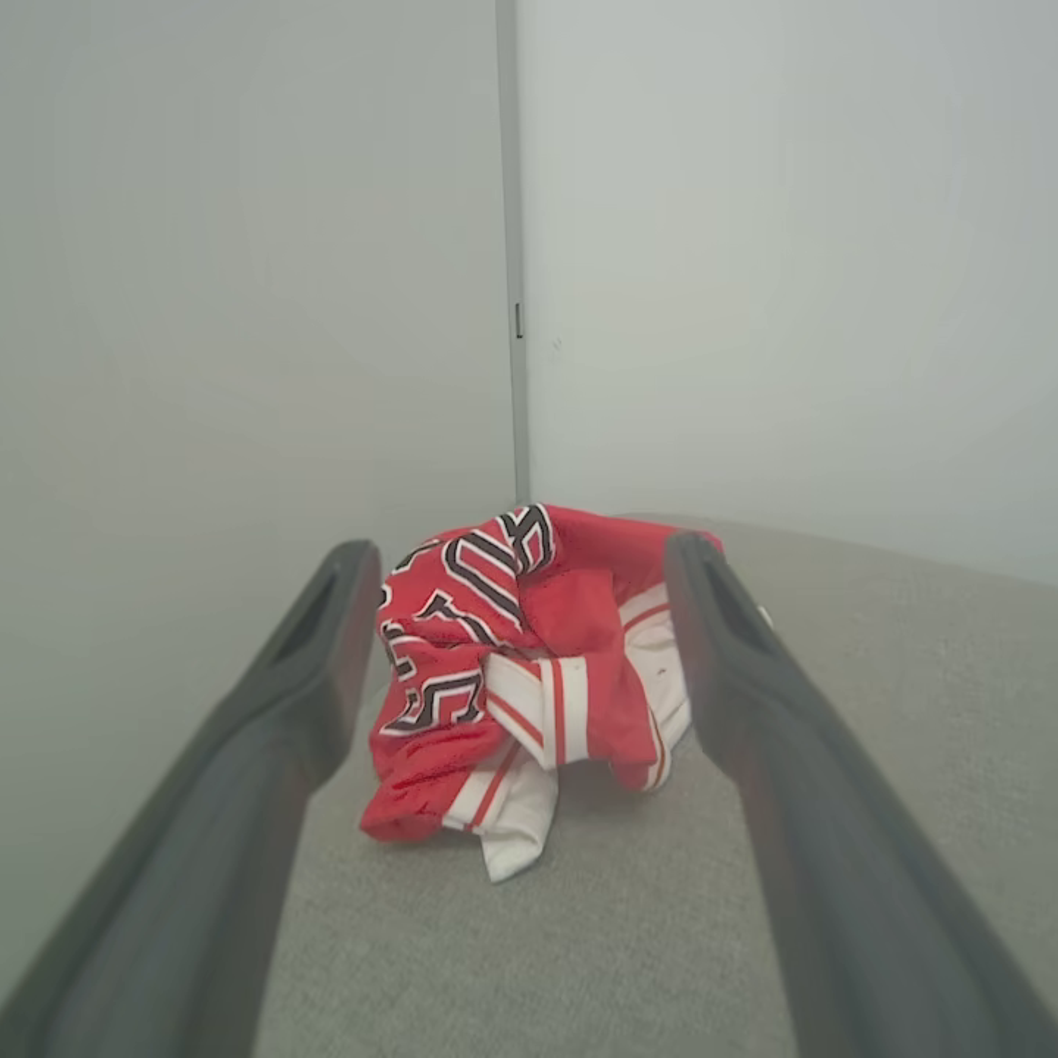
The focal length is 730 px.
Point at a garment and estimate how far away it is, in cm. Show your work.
Position in the image: (525, 619)
Edge pixels: (517, 870), (545, 506)
Apparent size = √((545 - 517)² + (870 - 506)²) = 365 px
True size ≈ 15.6 cm
Depth = focal length × true size / apparent size = 730 × 15.6 / 365 = 31.2 cm
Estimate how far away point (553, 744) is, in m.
0.265
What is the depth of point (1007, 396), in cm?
58.1
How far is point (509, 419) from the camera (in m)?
0.776
